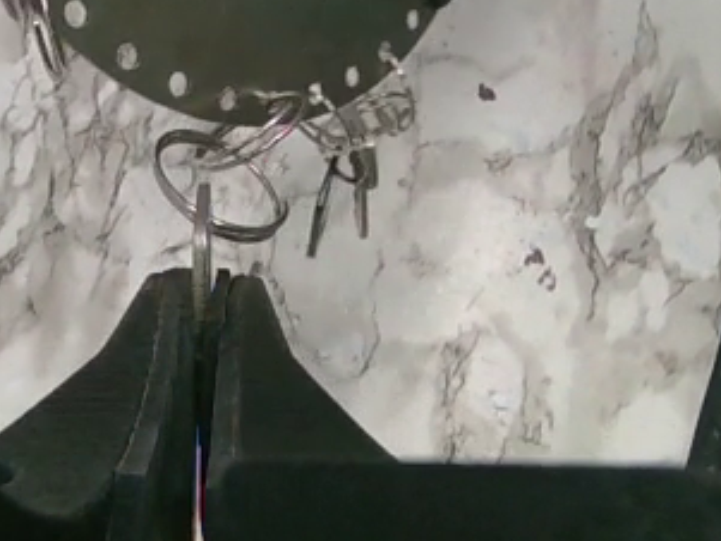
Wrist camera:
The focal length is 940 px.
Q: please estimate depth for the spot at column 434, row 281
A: approximately 423mm
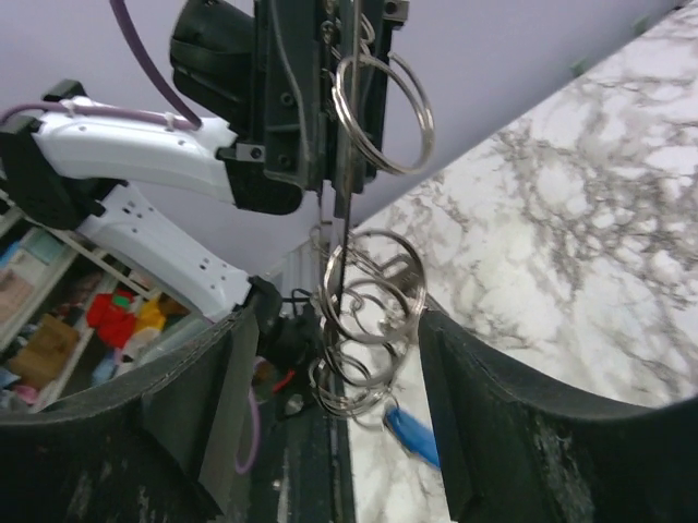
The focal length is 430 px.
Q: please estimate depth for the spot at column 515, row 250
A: approximately 514mm
